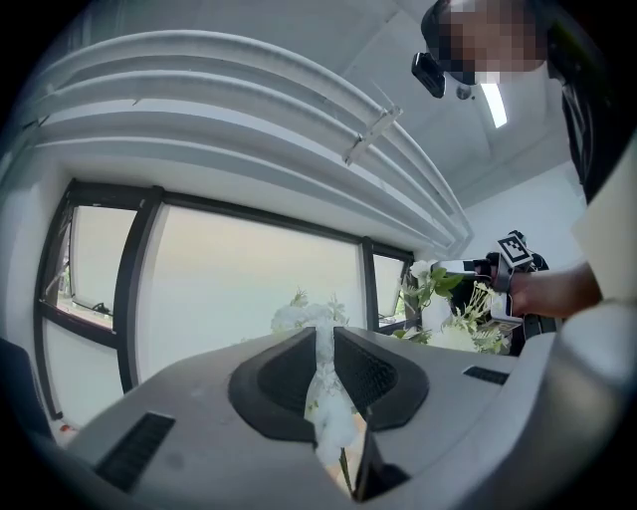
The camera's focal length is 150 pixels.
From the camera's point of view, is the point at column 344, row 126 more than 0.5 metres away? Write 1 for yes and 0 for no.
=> 1
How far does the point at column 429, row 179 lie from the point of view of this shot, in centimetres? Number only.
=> 87.8
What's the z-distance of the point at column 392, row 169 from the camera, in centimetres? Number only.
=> 83.6
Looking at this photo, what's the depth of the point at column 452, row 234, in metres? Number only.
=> 1.712
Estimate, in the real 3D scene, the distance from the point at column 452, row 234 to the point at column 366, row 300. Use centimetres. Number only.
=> 169.8
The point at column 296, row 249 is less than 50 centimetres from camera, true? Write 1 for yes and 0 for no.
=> 0
